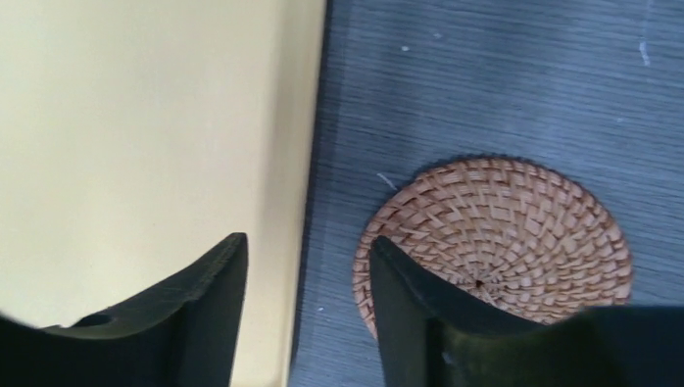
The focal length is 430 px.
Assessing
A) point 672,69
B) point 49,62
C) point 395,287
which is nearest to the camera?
point 395,287

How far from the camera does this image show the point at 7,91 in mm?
177

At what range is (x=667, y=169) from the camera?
0.515 ft

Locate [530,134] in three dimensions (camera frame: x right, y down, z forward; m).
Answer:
(0.068, -0.021, 0.158)

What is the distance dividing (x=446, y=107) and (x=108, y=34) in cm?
13.5

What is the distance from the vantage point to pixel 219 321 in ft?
0.332

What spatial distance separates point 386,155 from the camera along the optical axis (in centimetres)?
16.8

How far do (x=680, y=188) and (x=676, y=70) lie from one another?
0.139 feet

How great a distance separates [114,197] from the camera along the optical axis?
189 millimetres

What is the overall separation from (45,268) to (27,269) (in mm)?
11

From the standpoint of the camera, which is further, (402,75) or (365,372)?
(365,372)

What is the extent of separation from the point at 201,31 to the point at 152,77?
2.9 cm

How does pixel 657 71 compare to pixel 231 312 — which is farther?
pixel 657 71

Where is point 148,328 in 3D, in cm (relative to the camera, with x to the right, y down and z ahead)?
(-3.1, 2.2, 6.6)

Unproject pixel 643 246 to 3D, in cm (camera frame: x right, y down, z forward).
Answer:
(11.4, 2.0, 16.8)

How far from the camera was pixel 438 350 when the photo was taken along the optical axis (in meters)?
0.066

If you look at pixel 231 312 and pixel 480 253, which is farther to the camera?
pixel 480 253

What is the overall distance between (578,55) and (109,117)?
0.182 m

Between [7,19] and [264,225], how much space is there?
13.7 centimetres

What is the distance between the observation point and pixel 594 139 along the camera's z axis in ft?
0.513

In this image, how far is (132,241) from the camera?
197 millimetres

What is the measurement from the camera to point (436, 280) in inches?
4.03

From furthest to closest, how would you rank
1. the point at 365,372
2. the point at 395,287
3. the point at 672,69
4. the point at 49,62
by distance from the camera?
the point at 365,372 → the point at 49,62 → the point at 672,69 → the point at 395,287
